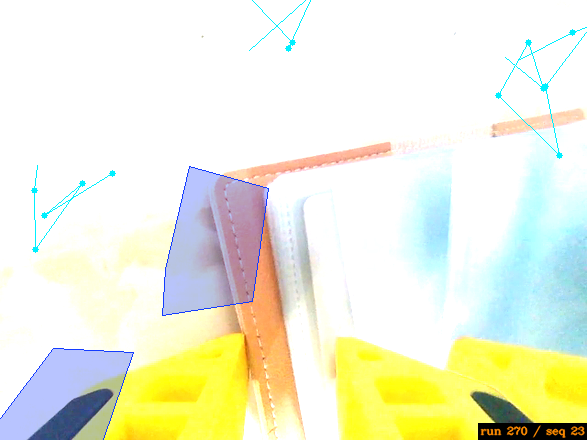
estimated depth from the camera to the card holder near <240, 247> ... 3.6 in
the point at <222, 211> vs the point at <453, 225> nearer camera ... the point at <222, 211>
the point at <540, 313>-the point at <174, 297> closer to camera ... the point at <174, 297>
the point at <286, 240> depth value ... 3.6 in
